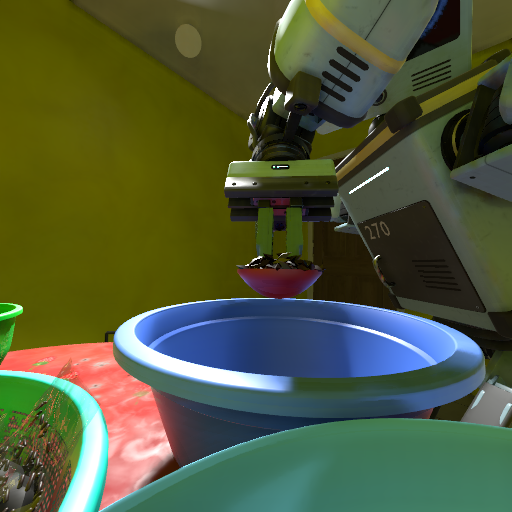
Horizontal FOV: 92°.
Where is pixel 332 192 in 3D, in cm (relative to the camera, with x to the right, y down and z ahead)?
(7.3, -6.1, 23.4)

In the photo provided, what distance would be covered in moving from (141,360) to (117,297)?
179.0cm

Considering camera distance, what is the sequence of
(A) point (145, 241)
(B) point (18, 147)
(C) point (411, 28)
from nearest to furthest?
(C) point (411, 28), (B) point (18, 147), (A) point (145, 241)

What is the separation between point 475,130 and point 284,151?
35.4cm

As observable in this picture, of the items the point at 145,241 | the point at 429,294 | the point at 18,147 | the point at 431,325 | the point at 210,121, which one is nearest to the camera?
the point at 431,325

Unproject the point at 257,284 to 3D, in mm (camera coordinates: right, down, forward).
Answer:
(1, 14, 118)

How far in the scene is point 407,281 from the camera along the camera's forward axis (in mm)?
619

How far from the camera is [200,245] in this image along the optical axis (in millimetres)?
2211

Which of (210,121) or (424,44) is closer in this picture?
(424,44)

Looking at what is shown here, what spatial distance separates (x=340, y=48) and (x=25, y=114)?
6.084 ft

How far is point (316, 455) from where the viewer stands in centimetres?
6.4

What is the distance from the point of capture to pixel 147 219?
1844 millimetres

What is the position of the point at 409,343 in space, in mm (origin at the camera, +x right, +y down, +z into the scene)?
(163, 93, 260)

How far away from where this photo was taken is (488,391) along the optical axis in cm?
48.7

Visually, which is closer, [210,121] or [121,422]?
[121,422]

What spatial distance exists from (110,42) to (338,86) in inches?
87.53

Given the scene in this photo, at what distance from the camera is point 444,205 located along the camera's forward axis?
0.428 m

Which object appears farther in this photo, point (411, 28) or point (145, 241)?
point (145, 241)

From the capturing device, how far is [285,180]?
9.55 inches

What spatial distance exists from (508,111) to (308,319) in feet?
1.184

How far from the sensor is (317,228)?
2.585 metres

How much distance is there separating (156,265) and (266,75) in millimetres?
1815

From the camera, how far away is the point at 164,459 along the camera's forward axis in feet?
0.735
